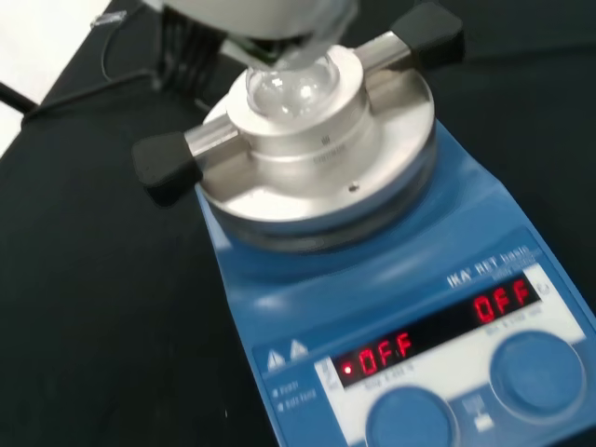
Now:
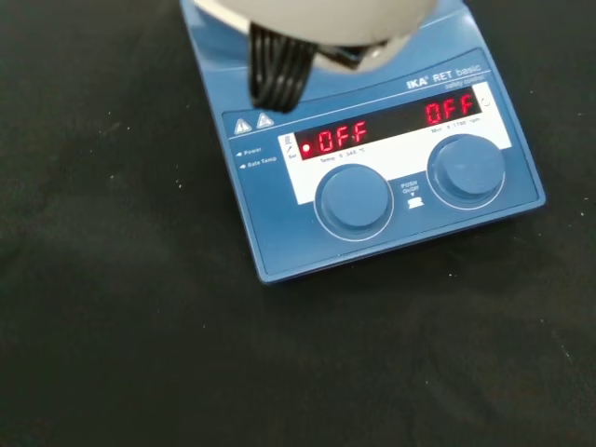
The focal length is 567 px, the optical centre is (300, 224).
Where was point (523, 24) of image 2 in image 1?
[570, 172]
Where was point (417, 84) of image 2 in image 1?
[459, 279]
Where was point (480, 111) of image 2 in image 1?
[538, 299]
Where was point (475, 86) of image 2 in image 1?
[526, 270]
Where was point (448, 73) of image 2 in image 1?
[491, 259]
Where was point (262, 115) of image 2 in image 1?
[294, 343]
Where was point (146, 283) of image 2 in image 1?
out of view
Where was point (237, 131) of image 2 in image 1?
[271, 367]
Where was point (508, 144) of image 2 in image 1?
[582, 336]
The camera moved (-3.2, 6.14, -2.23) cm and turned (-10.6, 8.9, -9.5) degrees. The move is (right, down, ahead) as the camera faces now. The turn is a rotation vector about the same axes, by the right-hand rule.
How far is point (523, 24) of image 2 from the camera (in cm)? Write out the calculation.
Match in image 1: (570, 172)
Lens distortion: small
Without the rotation = (570, 172) rotated by (10.6, -8.9, 9.5) degrees = (487, 107)
Parallax in y = 107 − 24 = 83 px
Pixels from centre = 107 − 224 = -117 px
Depth = (focal length × move down − pixels from centre × move ahead) ÷ parallax = (567 × 6.14 − (-117) × (-2.23)) ÷ 83 = (3481.38 − 260.91) ÷ 83 = 3220.47 ÷ 83 = 38.8 cm
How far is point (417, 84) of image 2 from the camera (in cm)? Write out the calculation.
Match in image 1: (459, 279)
Lens distortion: small
Without the rotation = (459, 279) rotated by (10.6, -8.9, 9.5) degrees = (365, 192)
Parallax in y = 192 − 84 = 108 px
Pixels from centre = 192 − 224 = -32 px
Depth = (focal length × move down − pixels from centre × move ahead) ÷ parallax = (567 × 6.14 − (-32) × (-2.23)) ÷ 108 = (3481.38 − 71.36) ÷ 108 = 3410.02 ÷ 108 = 31.6 cm
